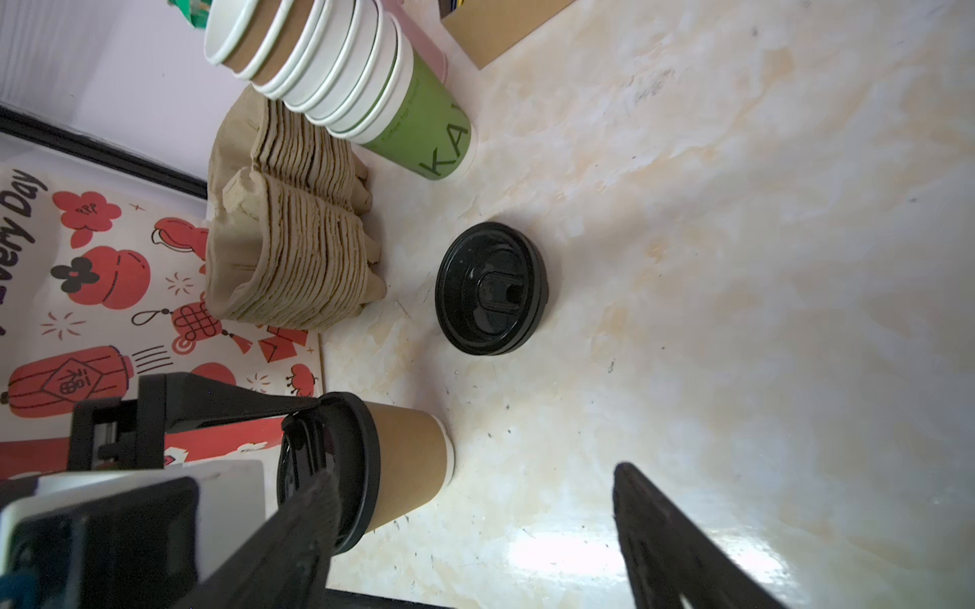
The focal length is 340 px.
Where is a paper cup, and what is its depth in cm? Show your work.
Position in the image: (347, 117)
Opposite edges: (328, 126), (400, 31)
Span in pixels = sqrt((400 - 328)^2 + (126 - 31)^2) = 119 px
True span ≈ 7.6 cm
Depth = focal length * true span / span in pixels = 340 * 7.6 / 119 = 21.7 cm
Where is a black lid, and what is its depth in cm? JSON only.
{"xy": [492, 282], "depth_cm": 26.1}
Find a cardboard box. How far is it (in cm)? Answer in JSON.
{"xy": [485, 26], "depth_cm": 29.3}
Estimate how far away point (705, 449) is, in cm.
18.4
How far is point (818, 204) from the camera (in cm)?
17.4
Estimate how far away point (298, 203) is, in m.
0.283
